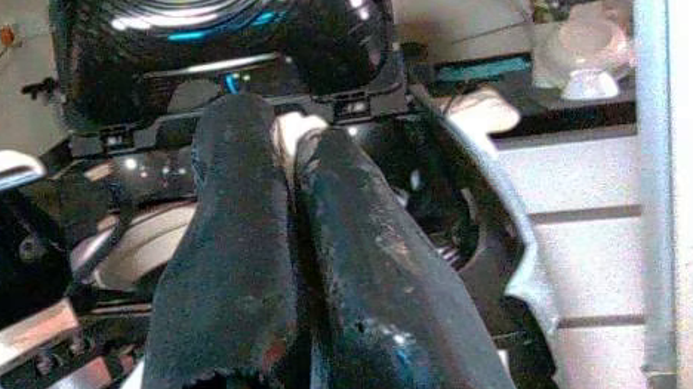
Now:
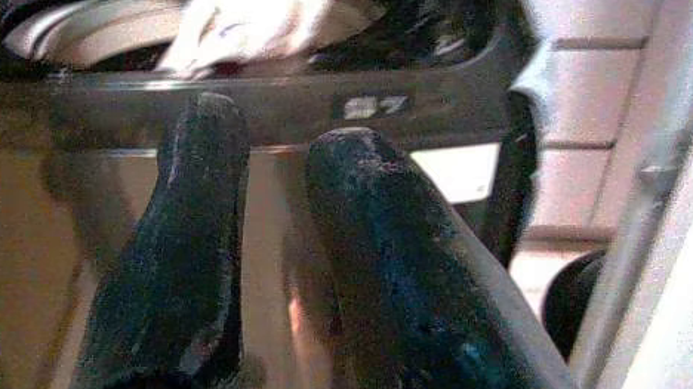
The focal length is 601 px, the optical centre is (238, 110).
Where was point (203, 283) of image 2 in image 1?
on the gripper
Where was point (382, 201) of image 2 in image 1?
on the gripper
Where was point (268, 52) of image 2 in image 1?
hidden
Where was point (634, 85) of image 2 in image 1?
hidden
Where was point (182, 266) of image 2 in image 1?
on the gripper
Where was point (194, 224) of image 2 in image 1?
on the gripper
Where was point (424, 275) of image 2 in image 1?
on the gripper
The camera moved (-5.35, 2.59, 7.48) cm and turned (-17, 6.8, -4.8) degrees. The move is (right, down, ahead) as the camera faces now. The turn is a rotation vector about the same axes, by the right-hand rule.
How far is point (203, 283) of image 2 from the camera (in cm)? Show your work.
In image 1: it moves with the camera, so can't triangulate
Depth ≈ 6.1 cm
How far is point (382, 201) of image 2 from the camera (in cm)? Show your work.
In image 1: it moves with the camera, so can't triangulate
Depth ≈ 7.3 cm
